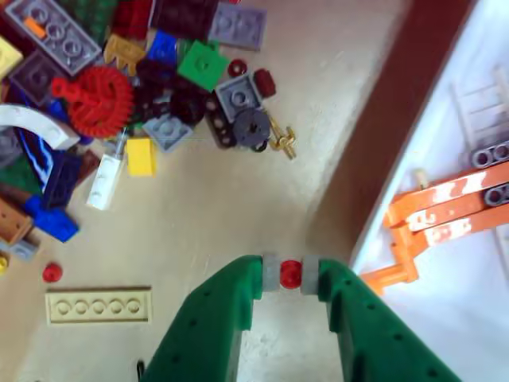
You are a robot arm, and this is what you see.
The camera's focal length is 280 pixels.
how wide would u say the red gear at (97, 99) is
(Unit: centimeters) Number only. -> 3.2
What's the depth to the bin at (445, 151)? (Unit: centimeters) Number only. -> 13.3
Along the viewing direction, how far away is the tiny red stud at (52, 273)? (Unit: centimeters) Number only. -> 15.1
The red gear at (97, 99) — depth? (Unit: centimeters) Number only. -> 12.7
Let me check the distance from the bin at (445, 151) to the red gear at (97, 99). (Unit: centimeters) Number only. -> 16.5
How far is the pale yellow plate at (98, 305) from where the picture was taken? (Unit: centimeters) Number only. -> 15.3
